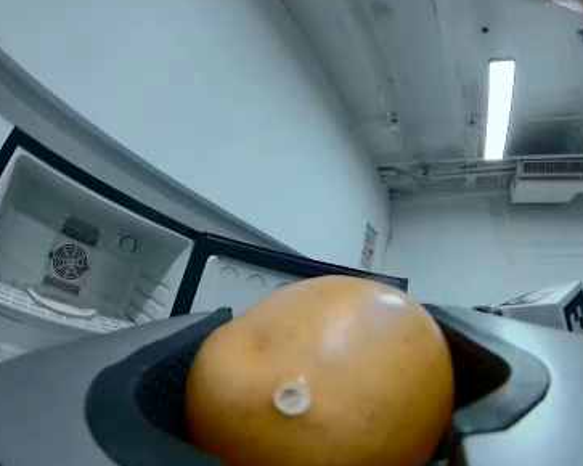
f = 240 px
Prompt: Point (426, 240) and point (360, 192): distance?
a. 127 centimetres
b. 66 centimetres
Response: a

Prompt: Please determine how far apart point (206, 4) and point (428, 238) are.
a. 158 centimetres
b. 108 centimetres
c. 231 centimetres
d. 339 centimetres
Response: d

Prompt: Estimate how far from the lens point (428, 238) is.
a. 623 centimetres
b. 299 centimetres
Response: b

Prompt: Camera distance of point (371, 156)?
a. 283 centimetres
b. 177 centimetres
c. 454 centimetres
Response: a

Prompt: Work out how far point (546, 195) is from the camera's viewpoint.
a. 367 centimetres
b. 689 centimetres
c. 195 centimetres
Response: c

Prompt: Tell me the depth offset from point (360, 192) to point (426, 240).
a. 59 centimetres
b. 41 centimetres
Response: b

